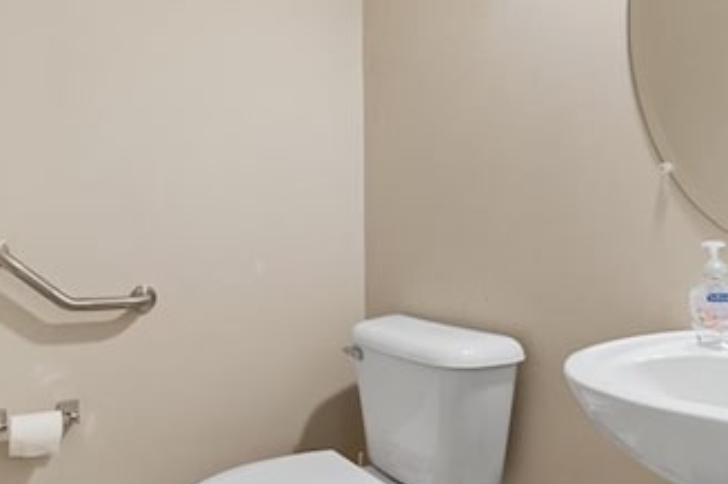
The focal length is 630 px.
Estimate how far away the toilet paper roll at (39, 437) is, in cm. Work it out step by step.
Opposite edges: (7, 433), (63, 433)
True size ~ 12.2 cm
Size in the image = 63 - 7 = 56 px
Depth = focal length * true size / size in the image = 630 * 12.2 / 56 = 137.2 cm
